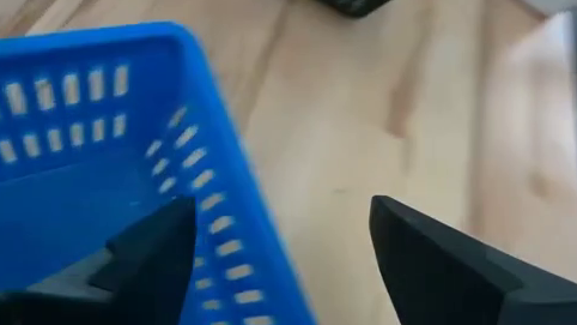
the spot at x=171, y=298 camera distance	8.1cm
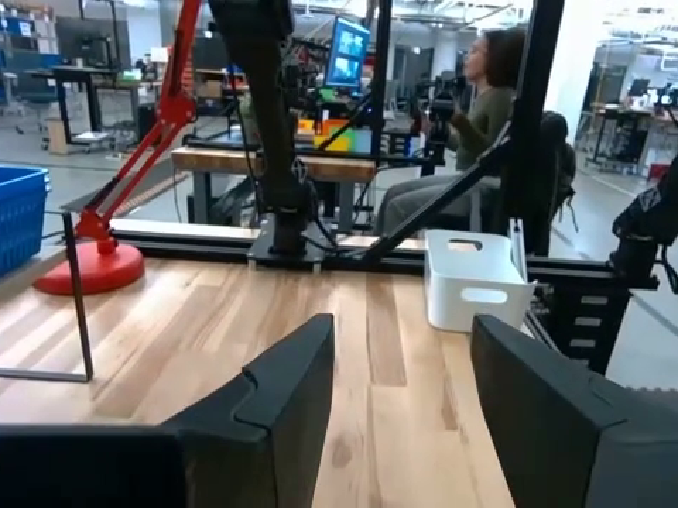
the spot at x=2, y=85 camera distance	482.0cm
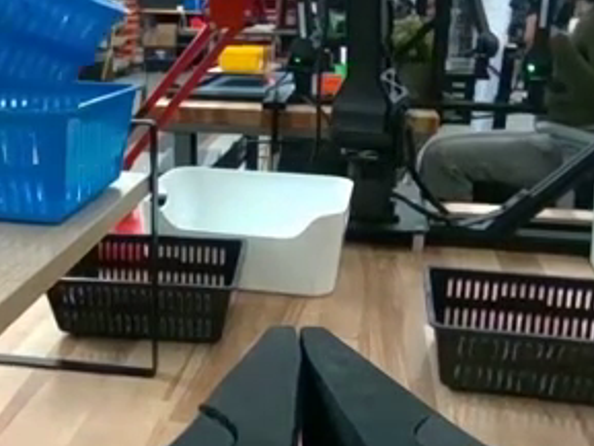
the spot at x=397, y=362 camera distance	50.3cm
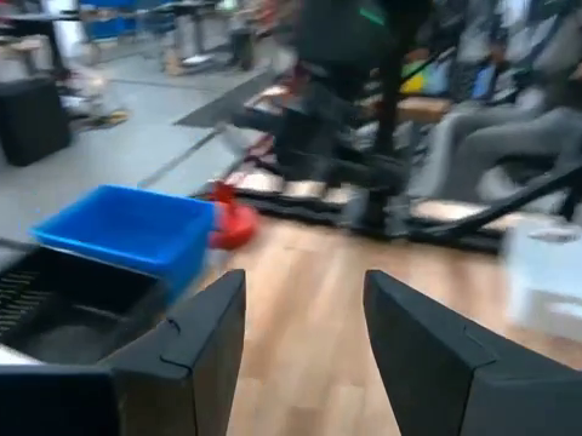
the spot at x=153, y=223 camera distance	43.7cm
